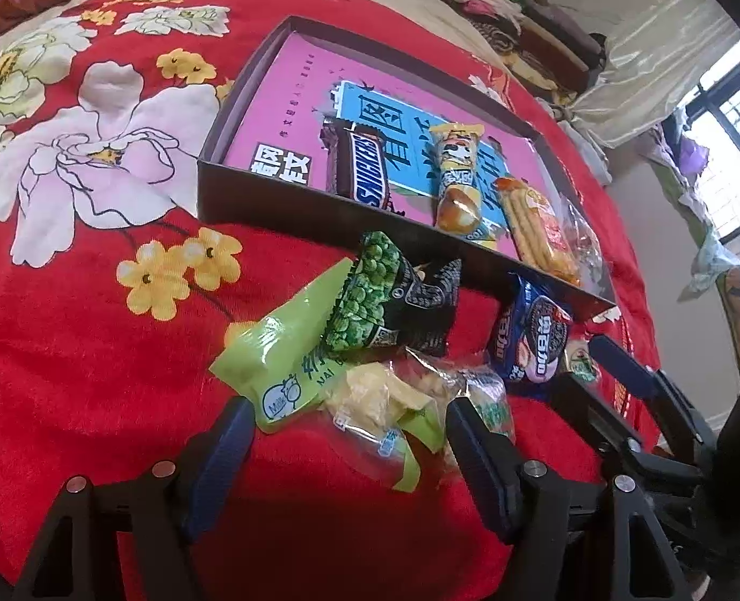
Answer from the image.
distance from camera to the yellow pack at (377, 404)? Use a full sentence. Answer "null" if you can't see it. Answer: From the look of it, the yellow pack at (377, 404) is 0.116 meters from the camera.
